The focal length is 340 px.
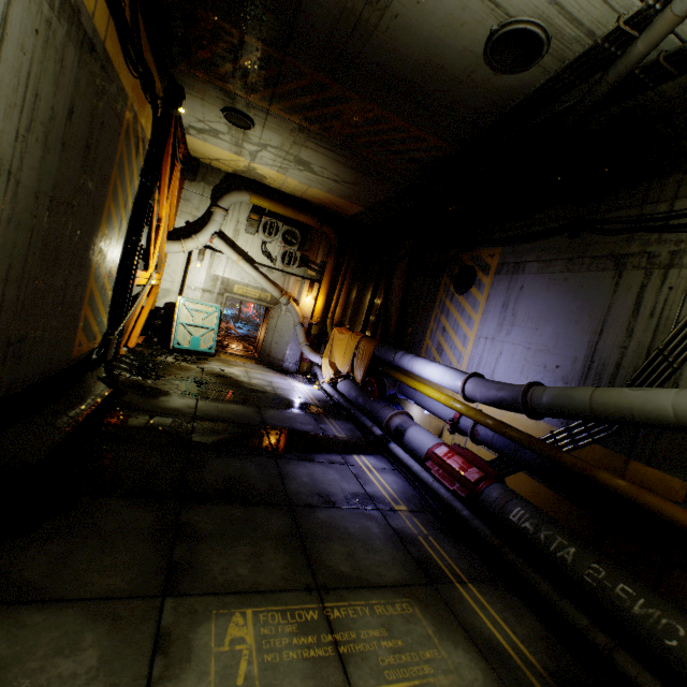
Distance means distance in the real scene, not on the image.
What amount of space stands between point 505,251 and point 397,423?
5.03 metres

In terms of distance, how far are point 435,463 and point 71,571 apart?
19.5ft

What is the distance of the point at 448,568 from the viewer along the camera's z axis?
4590 millimetres

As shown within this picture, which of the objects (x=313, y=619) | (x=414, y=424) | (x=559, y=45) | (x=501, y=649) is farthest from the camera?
(x=414, y=424)

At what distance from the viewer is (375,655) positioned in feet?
10.1

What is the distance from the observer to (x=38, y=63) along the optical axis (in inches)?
126

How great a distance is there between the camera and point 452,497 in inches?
239

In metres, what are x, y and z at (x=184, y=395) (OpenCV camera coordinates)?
(-3.90, 1.28, 8.41)

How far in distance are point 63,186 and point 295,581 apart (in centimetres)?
536

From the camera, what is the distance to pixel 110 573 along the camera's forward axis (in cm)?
318

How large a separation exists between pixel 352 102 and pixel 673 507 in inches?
326

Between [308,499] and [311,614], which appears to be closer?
[311,614]

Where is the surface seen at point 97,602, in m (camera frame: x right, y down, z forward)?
(-2.07, 2.18, 2.88)

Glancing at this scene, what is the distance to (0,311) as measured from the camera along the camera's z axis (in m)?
3.56

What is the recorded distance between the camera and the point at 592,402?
15.3 feet

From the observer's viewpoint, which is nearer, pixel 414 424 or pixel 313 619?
pixel 313 619

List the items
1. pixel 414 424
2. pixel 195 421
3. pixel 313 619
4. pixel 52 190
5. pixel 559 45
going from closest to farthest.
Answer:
pixel 313 619 < pixel 52 190 < pixel 559 45 < pixel 195 421 < pixel 414 424

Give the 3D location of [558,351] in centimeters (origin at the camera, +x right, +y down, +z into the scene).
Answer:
(412, 15, 658)

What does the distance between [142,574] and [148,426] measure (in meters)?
3.52

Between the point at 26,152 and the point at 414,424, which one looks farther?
the point at 414,424

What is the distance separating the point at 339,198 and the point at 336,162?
289 cm

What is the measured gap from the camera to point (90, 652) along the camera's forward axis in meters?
2.52

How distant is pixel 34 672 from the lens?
2312mm
